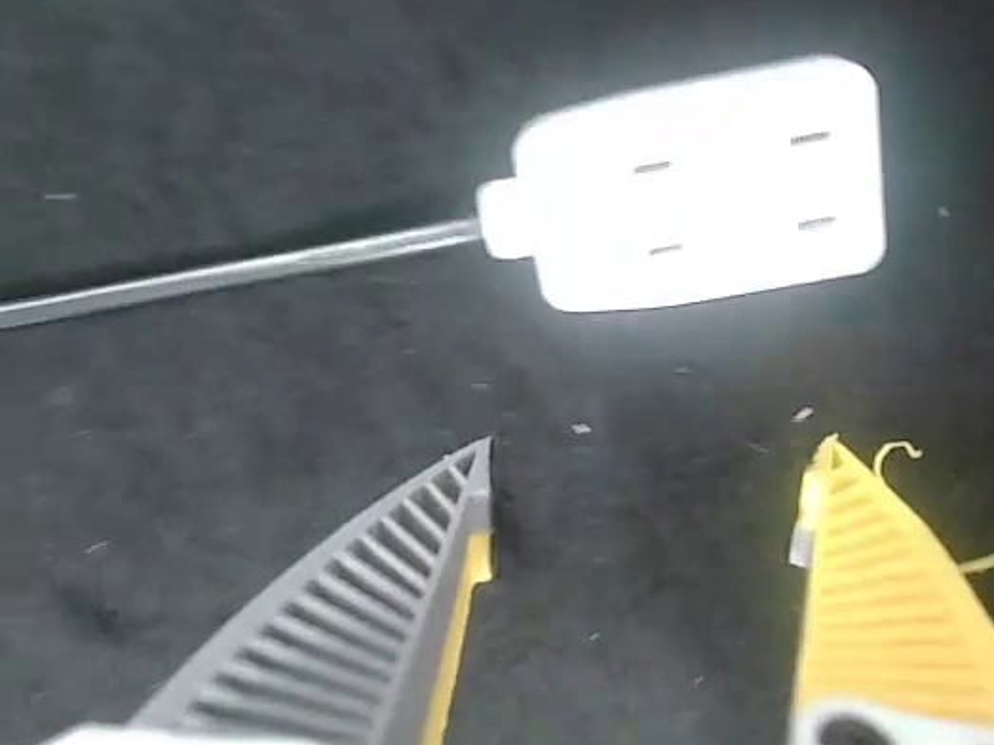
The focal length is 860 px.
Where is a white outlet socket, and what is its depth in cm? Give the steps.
Pixel: (694, 185)
Edges: (479, 229), (881, 157)
Apparent span = sqrt((881 - 479)**2 + (229 - 157)**2) = 408 px
Physical span ~ 6.0 cm
Depth = focal length * physical span / apparent span = 860 * 6.0 / 408 = 12.6 cm
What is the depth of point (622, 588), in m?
0.168
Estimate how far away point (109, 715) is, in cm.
18.2
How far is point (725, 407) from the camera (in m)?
0.155
